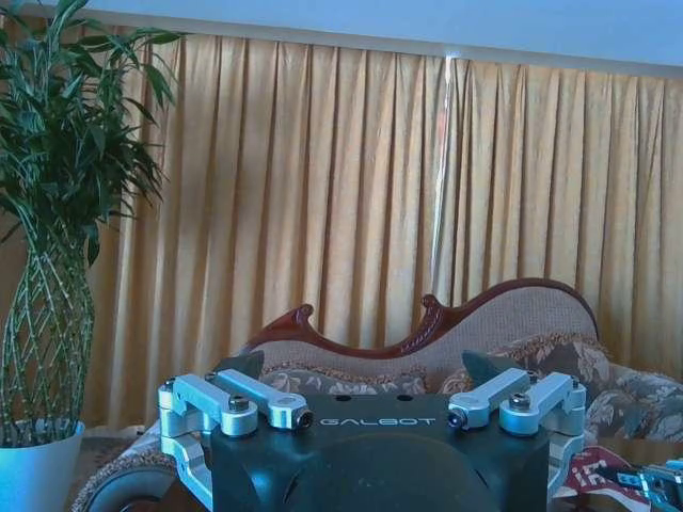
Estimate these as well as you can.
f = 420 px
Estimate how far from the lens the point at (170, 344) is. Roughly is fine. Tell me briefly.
The point at (170, 344) appears at a camera distance of 2.38 m.
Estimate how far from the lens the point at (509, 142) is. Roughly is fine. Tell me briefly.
The point at (509, 142) appears at a camera distance of 2.54 m.
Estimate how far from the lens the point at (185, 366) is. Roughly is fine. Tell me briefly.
The point at (185, 366) appears at a camera distance of 2.38 m.
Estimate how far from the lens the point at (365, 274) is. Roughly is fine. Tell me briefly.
The point at (365, 274) appears at a camera distance of 2.45 m.
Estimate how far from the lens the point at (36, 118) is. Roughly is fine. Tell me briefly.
The point at (36, 118) appears at a camera distance of 1.56 m.
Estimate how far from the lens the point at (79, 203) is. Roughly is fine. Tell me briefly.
The point at (79, 203) appears at a camera distance of 1.67 m.
